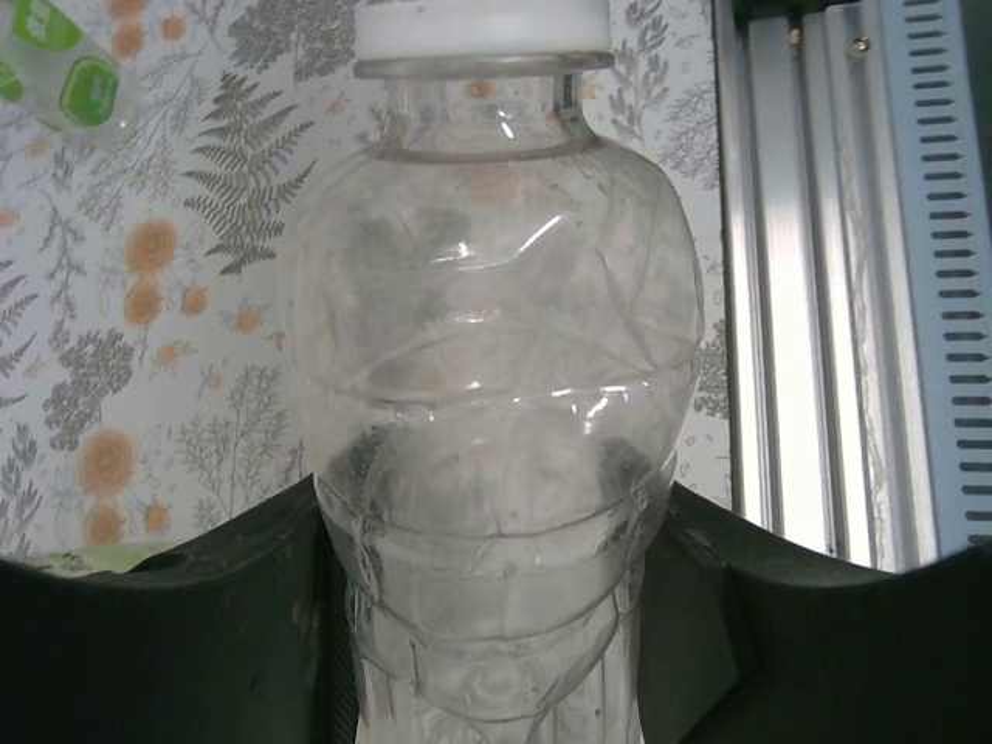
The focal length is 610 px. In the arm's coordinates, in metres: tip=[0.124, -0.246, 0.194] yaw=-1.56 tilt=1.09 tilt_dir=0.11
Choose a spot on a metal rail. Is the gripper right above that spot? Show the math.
Metal rail: pixel (837, 233)
Spot straight below the gripper: (570, 480)
Offset right in the picture ≈ 0.149 m
Offset up in the picture ≈ 0.131 m
Picture right, in the arm's axes = (cos(yaw), sin(yaw)) = (cos(-1.56), sin(-1.56)) = (0.011, -1.000)
Picture up, in the arm's axes = (-sin(yaw), cos(yaw)) = (1.000, 0.011)
Move = offset right · picture right + offset up · picture up = 0.149 · (0.011, -1.000) + 0.131 · (1.000, 0.011) = (0.133, -0.148) m
Target = tip + move = (0.124, -0.246) + (0.133, -0.148) = (0.257, -0.394) m
Length of the move = √(0.133² + (-0.148)²) = 0.199 m
Lined up (within 0.02 m)? 0.199 ≥ 0.02, so no
